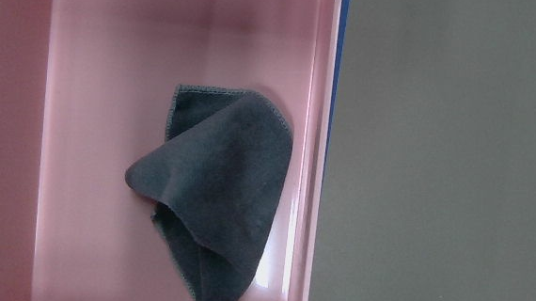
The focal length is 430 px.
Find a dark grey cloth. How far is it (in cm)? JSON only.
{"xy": [213, 180], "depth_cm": 32.4}
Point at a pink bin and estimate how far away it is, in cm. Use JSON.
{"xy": [122, 8], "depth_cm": 36.3}
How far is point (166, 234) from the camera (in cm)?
37.3
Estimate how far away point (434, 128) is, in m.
0.371
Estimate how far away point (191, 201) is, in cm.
31.1
